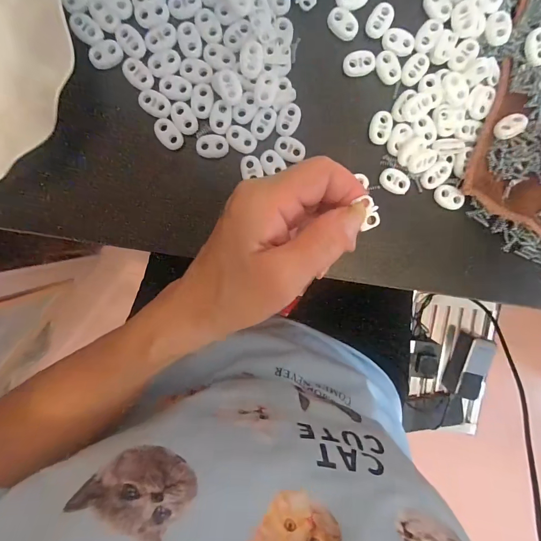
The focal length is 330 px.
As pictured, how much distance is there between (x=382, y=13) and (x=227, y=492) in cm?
31.7

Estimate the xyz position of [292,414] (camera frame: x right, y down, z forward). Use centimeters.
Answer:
(1.6, 10.6, 24.5)

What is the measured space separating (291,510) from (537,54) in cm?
32.8

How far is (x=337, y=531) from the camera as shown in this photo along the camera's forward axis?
6.73 inches

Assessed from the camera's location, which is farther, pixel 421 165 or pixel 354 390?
pixel 354 390

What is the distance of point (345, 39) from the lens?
0.234 meters

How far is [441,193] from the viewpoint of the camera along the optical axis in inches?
9.71

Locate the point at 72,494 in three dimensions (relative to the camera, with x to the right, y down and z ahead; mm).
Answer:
(-100, 113, 169)

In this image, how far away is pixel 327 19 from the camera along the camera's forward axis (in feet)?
0.758

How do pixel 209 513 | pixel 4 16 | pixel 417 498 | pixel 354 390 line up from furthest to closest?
pixel 354 390 > pixel 4 16 > pixel 417 498 > pixel 209 513

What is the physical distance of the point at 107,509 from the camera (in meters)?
0.162

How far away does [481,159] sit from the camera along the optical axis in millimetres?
242

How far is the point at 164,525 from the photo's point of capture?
160 mm

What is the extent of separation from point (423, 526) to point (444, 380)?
0.624 metres

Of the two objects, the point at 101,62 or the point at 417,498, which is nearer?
the point at 417,498

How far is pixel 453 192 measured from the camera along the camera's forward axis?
0.245 m

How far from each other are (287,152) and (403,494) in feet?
0.757

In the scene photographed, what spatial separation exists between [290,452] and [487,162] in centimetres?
24.5

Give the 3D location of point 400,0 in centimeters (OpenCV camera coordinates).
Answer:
(9.2, -19.0, 23.5)

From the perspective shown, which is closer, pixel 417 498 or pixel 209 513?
pixel 209 513

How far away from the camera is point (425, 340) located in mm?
699

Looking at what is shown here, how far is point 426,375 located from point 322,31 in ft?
2.079

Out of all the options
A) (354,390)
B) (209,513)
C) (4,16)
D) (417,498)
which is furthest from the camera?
(354,390)
